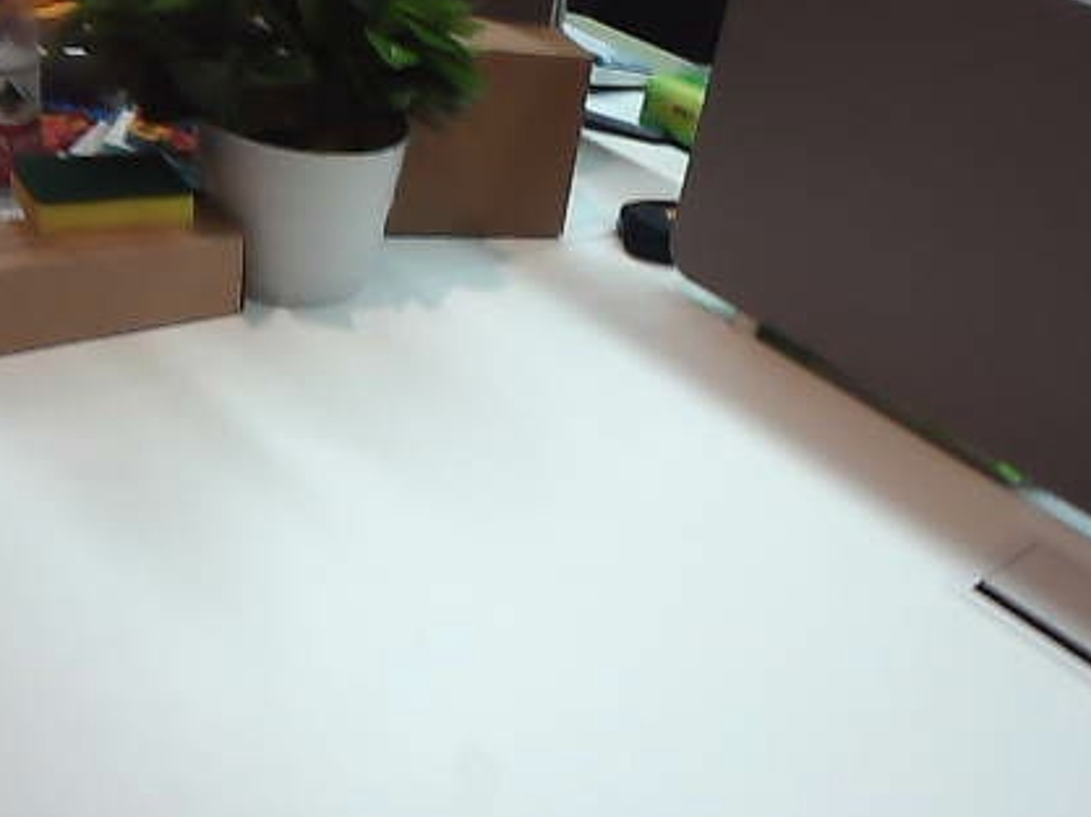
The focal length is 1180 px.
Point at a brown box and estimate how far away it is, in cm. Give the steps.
Pixel: (484, 176)
Edge pixels: (473, 237), (511, 23)
Size in the image = sqrt((511 - 473)^2 + (237 - 23)^2) = 217 px
Real size: about 18.7 cm
Distance = focal length * real size / size in the image = 1180 * 18.7 / 217 = 101.7 cm
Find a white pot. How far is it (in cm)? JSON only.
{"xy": [311, 210], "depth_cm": 86.1}
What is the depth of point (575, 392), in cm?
88.5
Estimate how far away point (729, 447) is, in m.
0.862
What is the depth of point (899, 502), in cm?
84.4
